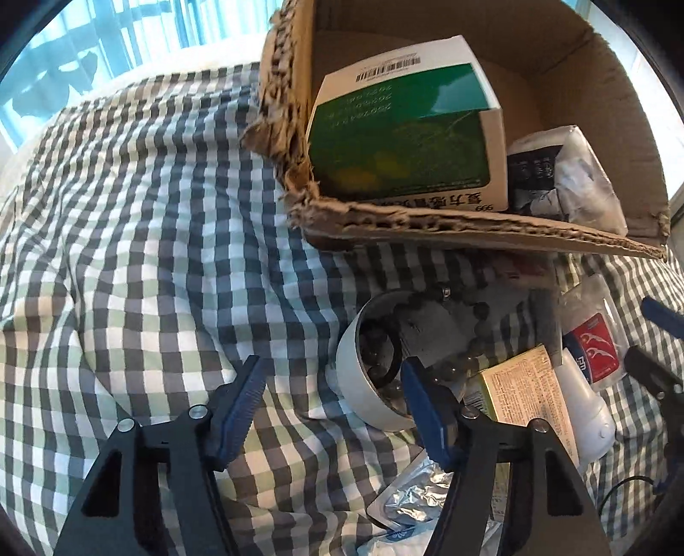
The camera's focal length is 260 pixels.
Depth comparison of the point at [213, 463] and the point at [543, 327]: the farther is the point at [543, 327].
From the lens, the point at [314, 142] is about 113 mm away.
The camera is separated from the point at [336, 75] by 109 mm.
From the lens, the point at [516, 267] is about 157 mm away.
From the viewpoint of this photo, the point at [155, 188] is 161 mm away.
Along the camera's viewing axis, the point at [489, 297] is 156 mm out.
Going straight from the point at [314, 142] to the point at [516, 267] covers 159 mm.
